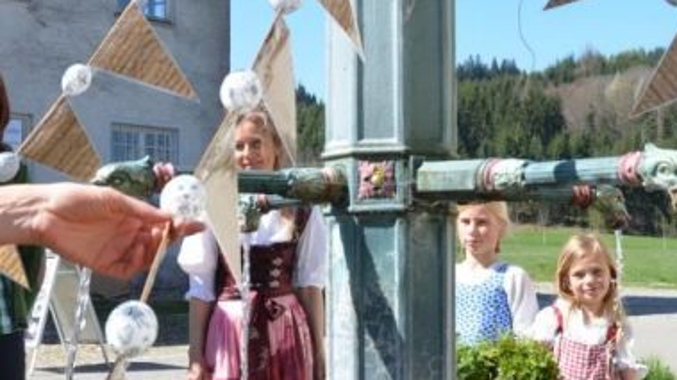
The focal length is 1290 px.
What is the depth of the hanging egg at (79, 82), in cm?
273.2
